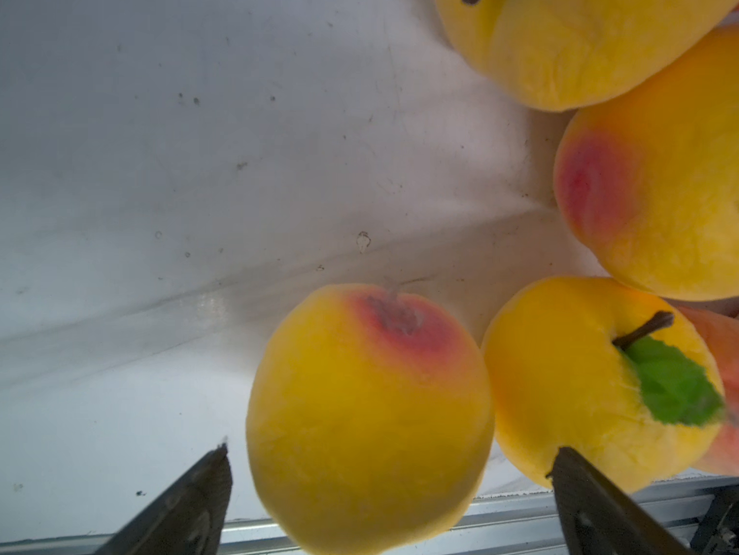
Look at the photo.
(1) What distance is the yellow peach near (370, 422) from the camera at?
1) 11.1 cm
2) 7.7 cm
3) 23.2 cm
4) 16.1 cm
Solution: 2)
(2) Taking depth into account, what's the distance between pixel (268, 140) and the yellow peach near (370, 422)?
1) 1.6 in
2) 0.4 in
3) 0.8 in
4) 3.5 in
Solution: 4)
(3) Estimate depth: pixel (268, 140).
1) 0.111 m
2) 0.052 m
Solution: 1)
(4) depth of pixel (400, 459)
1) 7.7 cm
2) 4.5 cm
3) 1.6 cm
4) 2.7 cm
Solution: 1)
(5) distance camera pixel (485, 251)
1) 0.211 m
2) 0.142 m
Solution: 2)
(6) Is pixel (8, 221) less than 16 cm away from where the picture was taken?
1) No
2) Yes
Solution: 2)
